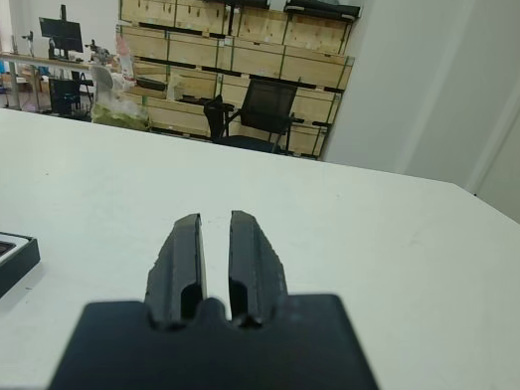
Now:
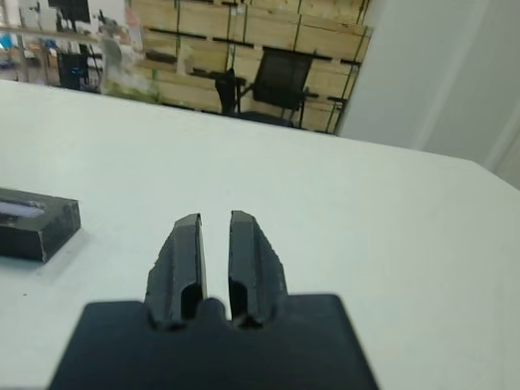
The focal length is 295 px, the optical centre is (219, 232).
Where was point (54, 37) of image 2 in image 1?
[46, 64]
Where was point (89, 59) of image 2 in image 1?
[81, 85]
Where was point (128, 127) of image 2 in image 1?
[110, 152]
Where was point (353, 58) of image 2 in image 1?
[336, 85]
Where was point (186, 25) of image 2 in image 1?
[176, 54]
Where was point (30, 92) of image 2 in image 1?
[17, 118]
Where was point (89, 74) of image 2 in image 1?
[81, 99]
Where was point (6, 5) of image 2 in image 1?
[0, 33]
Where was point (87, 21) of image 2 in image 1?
[80, 50]
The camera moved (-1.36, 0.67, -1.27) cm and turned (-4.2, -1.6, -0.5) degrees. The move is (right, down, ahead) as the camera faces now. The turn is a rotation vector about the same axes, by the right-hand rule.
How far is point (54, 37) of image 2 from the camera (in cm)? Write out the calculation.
Same point in image 1: (46, 64)
Lens distortion: small
Without the rotation = (46, 64) rotated by (4.2, 1.6, 0.5) degrees = (51, 36)
Disparity in x = 51 - 54 = -3 px, too small to triangulate
Depth by eye: about 297.4 cm
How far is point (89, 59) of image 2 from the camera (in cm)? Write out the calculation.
Same point in image 1: (81, 85)
Lens distortion: small
Without the rotation = (81, 85) rotated by (4.2, 1.6, 0.5) degrees = (87, 58)
Disparity in x = 87 - 89 = -2 px, too small to triangulate
Depth by eye: about 342.8 cm
